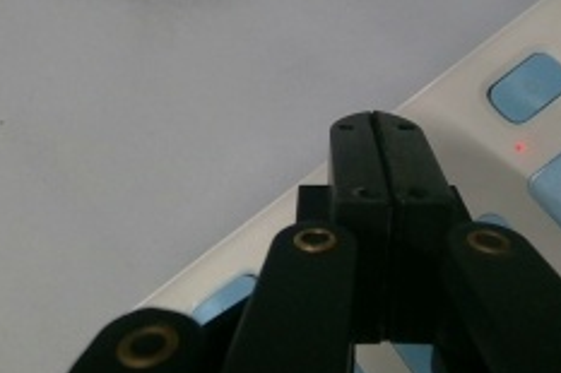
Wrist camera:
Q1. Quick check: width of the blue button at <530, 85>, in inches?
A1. 0.4

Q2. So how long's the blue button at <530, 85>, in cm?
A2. 1.8

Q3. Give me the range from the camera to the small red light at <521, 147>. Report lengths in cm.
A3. 11.4

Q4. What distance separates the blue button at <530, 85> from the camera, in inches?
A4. 4.7

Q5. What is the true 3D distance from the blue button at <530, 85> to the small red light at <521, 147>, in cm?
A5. 1.5

